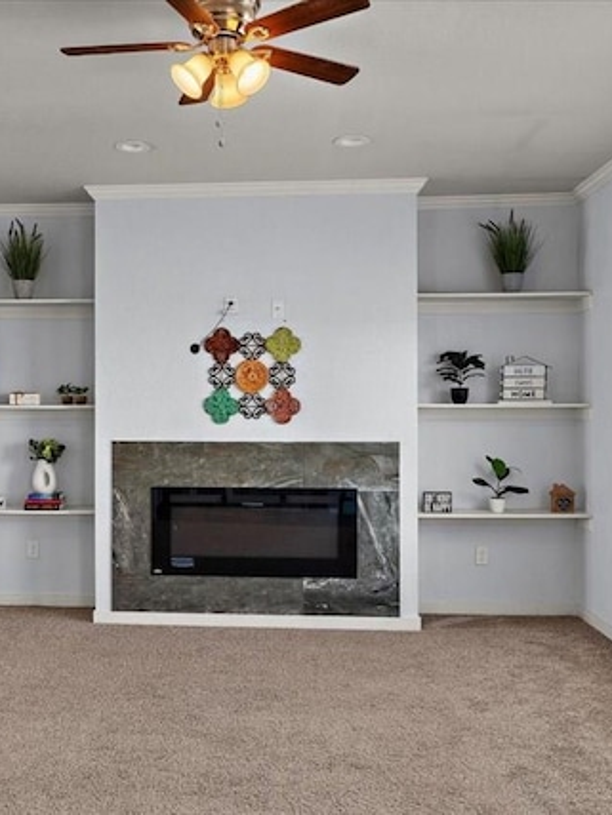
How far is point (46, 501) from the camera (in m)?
5.539
